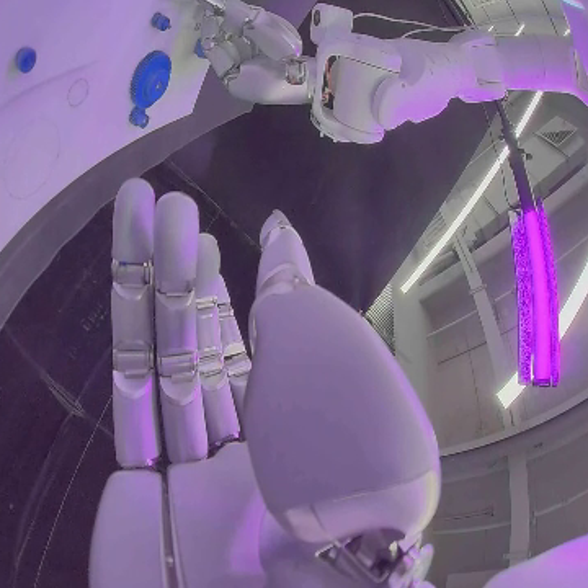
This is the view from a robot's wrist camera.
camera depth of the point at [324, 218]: 111.9cm
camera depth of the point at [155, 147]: 30.6cm
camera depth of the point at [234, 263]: 86.9cm
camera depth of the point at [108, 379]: 52.0cm
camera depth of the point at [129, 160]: 25.5cm
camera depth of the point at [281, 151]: 94.8cm
